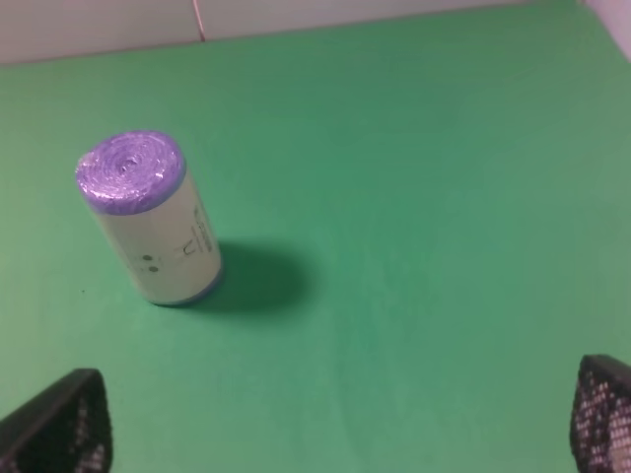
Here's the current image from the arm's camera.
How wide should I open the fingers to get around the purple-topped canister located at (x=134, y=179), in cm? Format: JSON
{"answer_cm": 6.1}
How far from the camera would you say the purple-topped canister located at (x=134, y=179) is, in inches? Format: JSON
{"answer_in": 13.8}
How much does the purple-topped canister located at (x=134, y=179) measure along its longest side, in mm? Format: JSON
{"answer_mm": 125}
